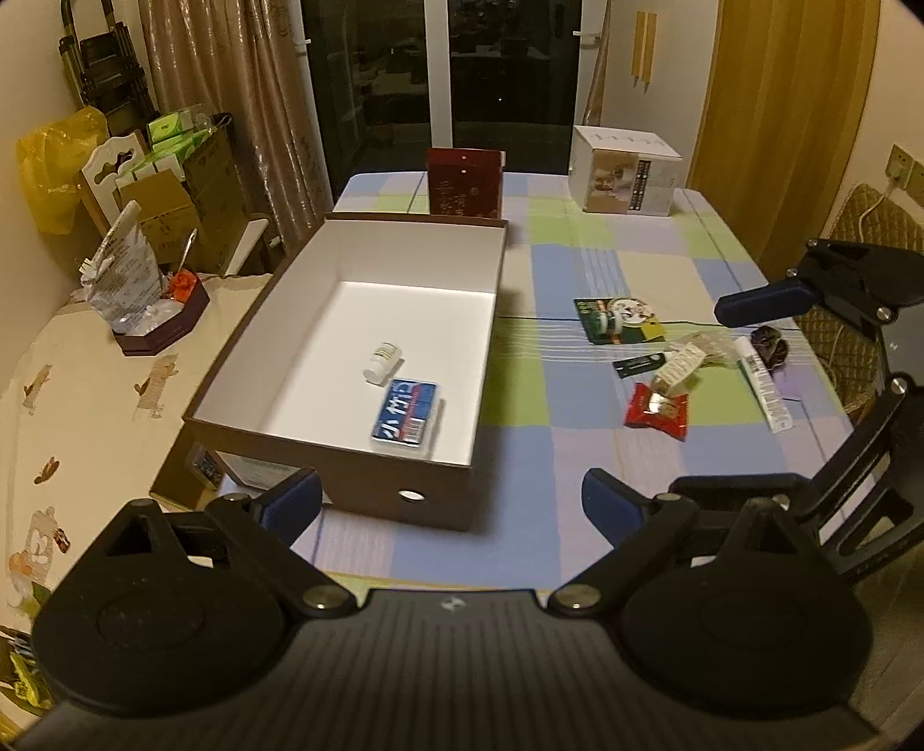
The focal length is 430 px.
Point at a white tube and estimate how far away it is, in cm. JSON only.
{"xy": [763, 385], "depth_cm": 45.1}
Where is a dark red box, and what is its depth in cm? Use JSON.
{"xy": [465, 182], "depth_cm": 57.2}
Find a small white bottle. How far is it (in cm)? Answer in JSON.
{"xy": [382, 361], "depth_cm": 47.8}
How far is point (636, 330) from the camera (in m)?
0.542
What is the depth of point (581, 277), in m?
0.621
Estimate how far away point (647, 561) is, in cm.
6.7
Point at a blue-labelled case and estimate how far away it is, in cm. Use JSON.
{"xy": [406, 420], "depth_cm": 41.6}
